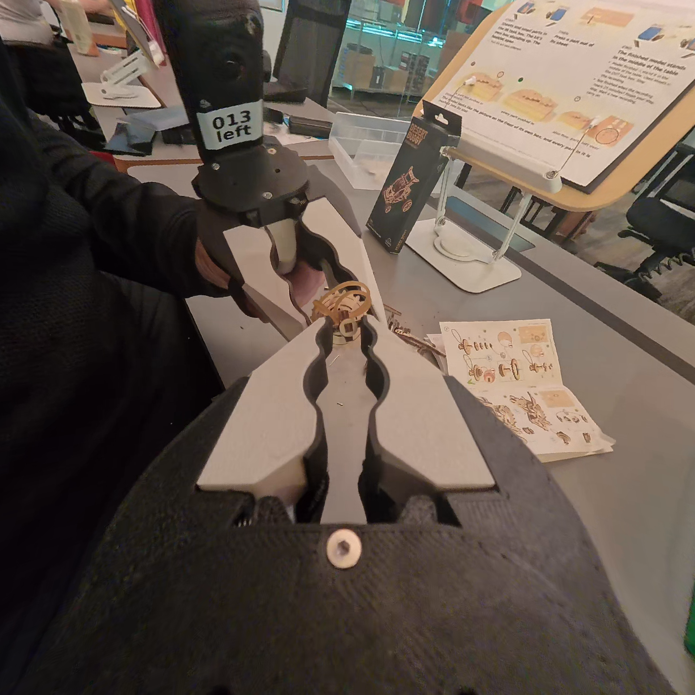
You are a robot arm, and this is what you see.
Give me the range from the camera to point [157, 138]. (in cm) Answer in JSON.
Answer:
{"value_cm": 68.8}
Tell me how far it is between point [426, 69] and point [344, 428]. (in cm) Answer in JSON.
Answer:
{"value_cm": 622.9}
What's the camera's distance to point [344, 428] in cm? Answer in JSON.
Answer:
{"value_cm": 29.2}
